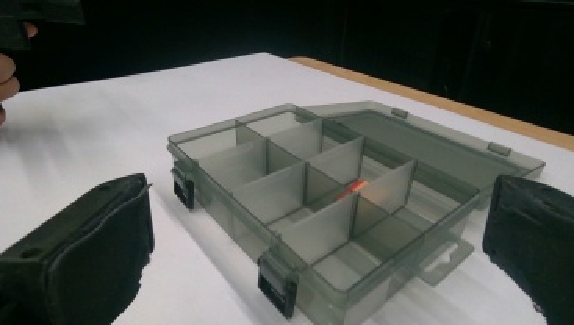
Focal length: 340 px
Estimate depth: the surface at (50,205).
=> Approx. 0.266 meters.
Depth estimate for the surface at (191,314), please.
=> Approx. 0.186 meters.
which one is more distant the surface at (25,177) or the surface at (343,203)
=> The surface at (25,177).
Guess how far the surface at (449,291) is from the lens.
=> Approx. 0.200 meters.
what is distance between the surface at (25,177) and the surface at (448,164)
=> Approx. 0.382 meters.
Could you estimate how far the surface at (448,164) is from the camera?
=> Approx. 0.313 meters.
